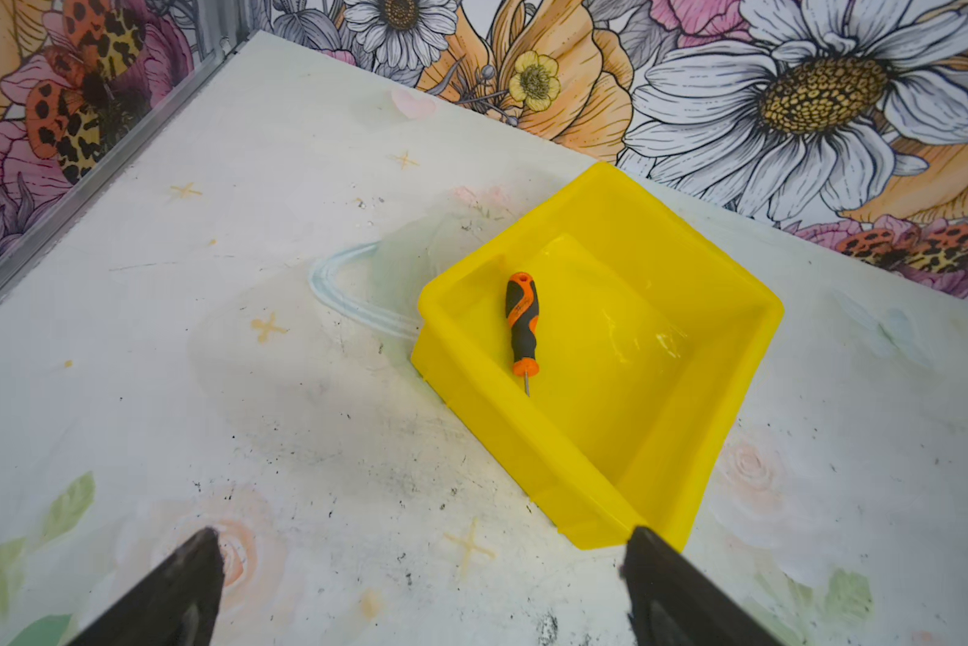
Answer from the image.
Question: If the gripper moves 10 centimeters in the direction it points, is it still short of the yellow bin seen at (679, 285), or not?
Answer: Yes.

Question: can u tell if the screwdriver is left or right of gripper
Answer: Right.

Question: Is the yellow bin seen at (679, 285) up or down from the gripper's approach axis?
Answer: Down.

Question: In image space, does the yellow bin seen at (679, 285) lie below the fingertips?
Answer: No.

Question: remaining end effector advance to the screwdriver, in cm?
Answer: 21.9 centimeters.

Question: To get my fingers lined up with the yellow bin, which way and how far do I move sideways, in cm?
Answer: 22.9 centimeters right.

